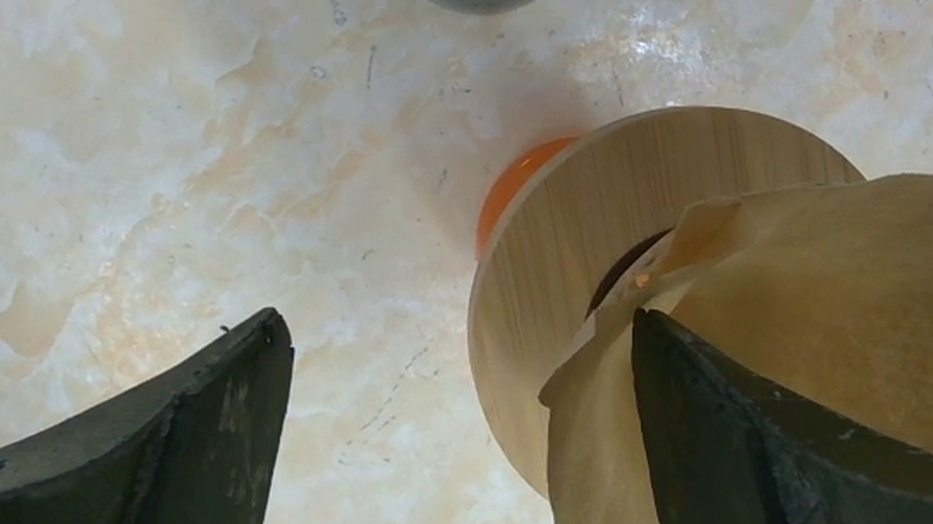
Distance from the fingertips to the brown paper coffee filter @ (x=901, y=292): 8.2 cm.
